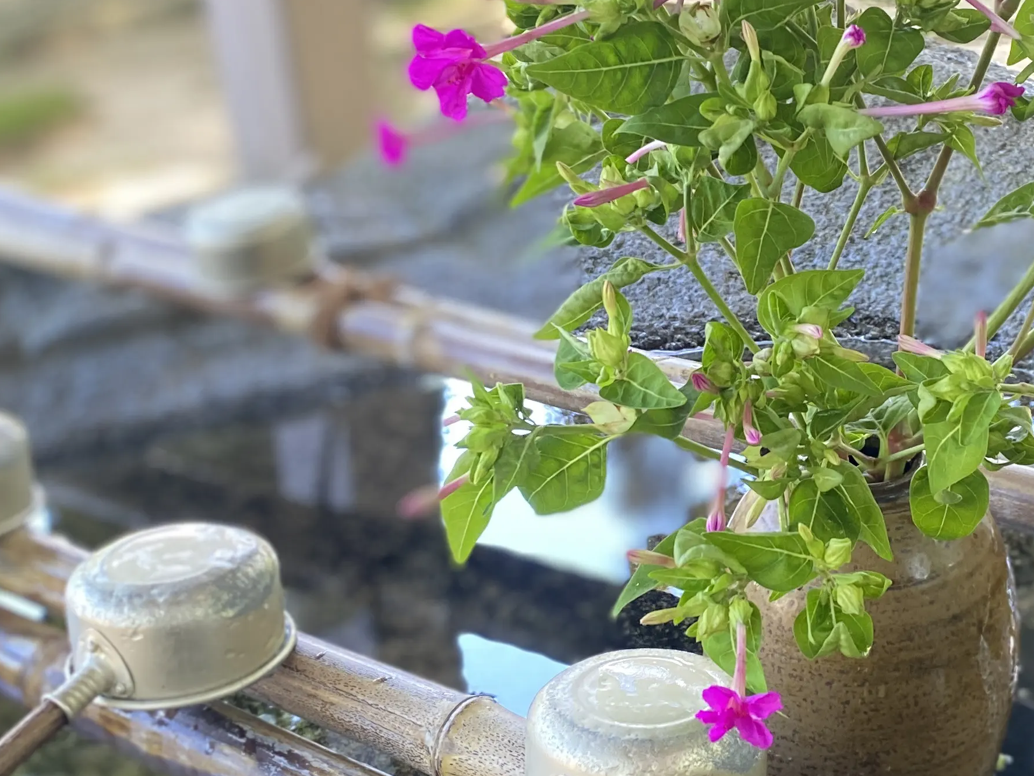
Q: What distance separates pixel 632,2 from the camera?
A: 0.787 m
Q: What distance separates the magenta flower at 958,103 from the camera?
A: 0.768 m
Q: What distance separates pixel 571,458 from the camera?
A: 0.847 m
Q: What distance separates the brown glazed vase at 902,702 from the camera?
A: 0.935 m
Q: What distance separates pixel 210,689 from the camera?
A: 1.001 m
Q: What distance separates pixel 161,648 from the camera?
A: 0.988 m
